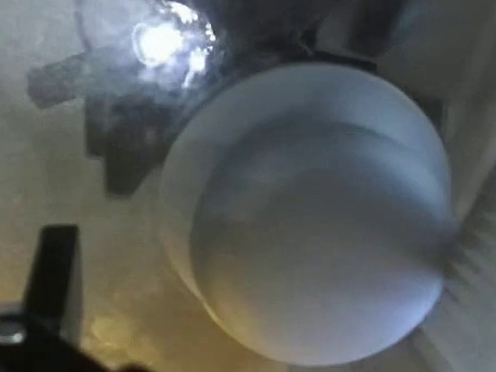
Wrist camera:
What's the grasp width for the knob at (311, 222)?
58 millimeters
